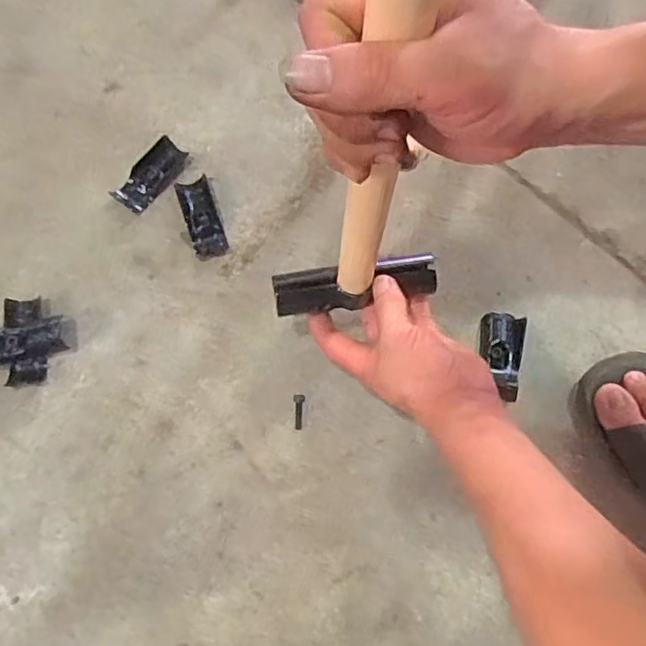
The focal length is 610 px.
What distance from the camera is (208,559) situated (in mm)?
507

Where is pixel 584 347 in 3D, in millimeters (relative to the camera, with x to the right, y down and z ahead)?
(241, 23, 559)

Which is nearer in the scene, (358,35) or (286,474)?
(358,35)

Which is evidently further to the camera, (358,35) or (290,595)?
(290,595)

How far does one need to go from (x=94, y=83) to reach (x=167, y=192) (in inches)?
6.22

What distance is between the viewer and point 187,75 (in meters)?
0.640

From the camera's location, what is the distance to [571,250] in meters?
0.590

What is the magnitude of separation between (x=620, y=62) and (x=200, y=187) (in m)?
0.425

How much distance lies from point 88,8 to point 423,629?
70.6 cm

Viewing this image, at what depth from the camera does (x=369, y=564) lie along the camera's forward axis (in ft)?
1.667

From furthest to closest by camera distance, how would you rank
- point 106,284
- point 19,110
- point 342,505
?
point 19,110, point 106,284, point 342,505

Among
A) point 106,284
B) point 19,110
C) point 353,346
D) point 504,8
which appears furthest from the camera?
point 19,110

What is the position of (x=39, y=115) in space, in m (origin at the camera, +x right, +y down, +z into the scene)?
(-0.296, -0.217, 0.633)

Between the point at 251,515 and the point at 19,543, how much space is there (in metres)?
0.197

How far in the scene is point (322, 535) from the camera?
0.514 m

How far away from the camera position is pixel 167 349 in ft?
1.826

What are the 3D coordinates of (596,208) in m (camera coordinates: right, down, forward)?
(0.269, -0.113, 0.595)

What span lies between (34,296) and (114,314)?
79 mm

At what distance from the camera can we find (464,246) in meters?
0.587

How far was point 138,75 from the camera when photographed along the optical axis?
25.14 inches

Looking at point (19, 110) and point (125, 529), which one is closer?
point (125, 529)

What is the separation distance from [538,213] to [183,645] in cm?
50.2

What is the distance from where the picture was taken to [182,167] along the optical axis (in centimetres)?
60.7
